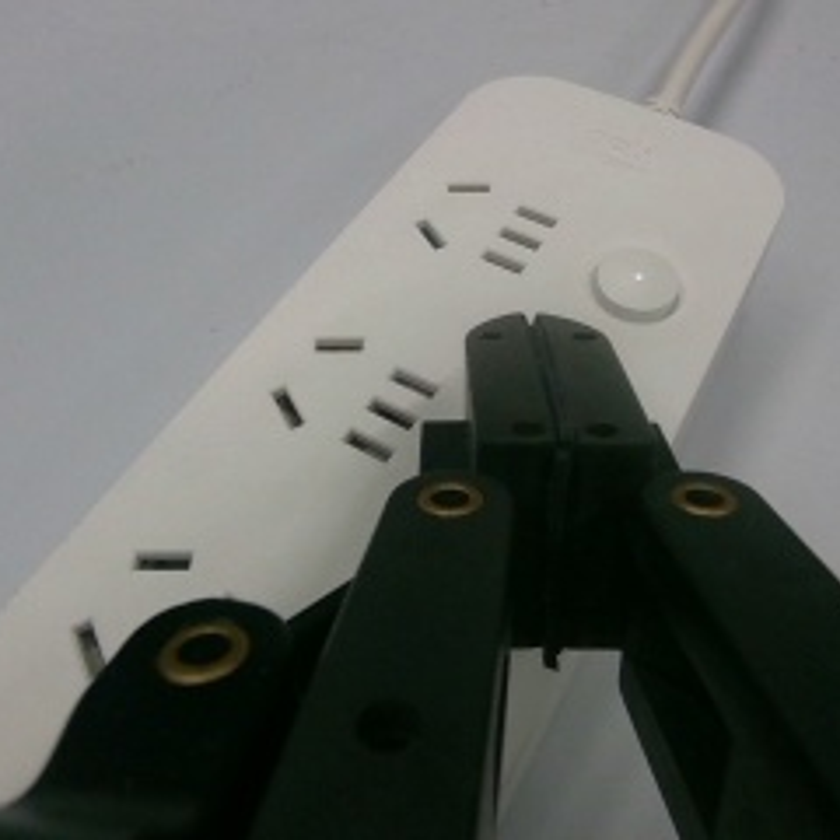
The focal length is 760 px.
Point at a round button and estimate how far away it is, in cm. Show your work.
Pixel: (638, 285)
Edge pixels: (593, 285), (680, 285)
Size in pixels = 680 - 593 = 87 px
Physical size ~ 1.5 cm
Depth = focal length * physical size / size in pixels = 760 * 1.5 / 87 = 13.1 cm
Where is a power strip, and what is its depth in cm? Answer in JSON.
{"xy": [575, 208], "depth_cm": 14.1}
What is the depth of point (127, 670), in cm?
5.9
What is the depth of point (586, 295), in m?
0.130
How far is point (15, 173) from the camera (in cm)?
19.4
